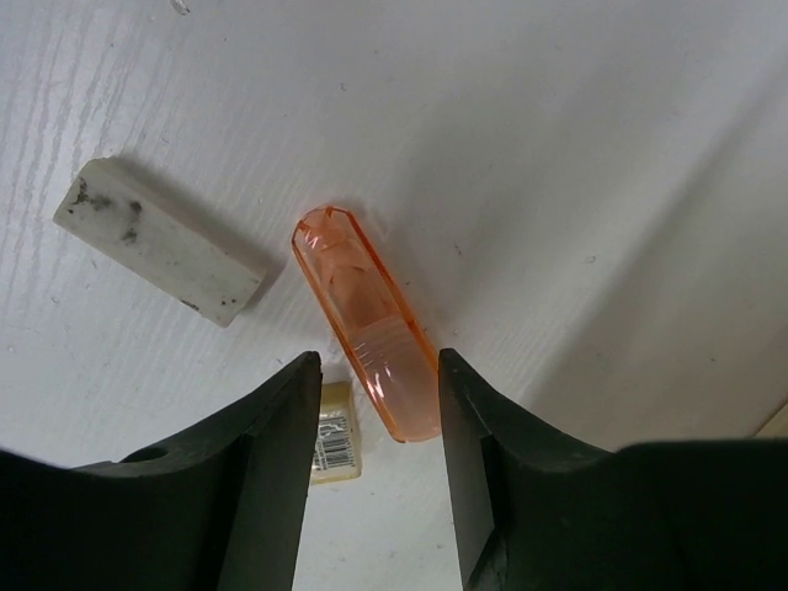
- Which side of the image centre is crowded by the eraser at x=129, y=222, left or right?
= left
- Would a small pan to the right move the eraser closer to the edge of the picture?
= yes
